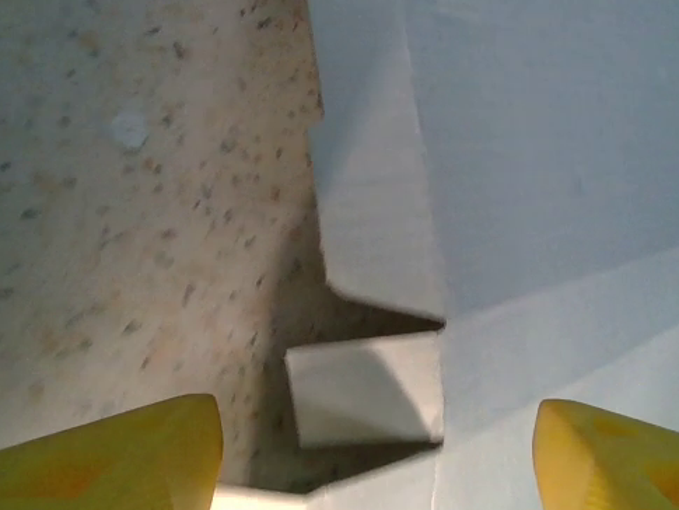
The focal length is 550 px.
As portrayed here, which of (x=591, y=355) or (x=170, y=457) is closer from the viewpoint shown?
(x=170, y=457)

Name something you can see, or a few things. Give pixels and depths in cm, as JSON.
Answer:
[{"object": "box", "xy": [552, 145], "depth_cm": 14.8}]

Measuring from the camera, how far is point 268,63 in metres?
0.126

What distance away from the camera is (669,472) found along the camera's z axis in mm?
68

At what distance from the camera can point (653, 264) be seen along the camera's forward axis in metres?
0.179

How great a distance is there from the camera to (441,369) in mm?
120

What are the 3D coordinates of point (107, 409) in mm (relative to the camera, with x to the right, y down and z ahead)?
(-48, 32, 116)

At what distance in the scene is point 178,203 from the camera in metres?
0.119

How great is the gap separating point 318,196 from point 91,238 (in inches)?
1.79

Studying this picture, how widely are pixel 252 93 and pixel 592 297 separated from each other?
0.364 feet

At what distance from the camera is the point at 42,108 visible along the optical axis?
0.102 m

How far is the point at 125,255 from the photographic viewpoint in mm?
114

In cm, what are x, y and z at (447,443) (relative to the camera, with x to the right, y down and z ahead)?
(2.4, 4.2, 12.4)

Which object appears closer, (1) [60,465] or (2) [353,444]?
(1) [60,465]

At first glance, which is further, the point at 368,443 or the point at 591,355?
the point at 591,355

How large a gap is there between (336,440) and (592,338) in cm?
8.2

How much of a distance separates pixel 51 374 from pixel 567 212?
0.431 feet

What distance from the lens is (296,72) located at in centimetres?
13.1
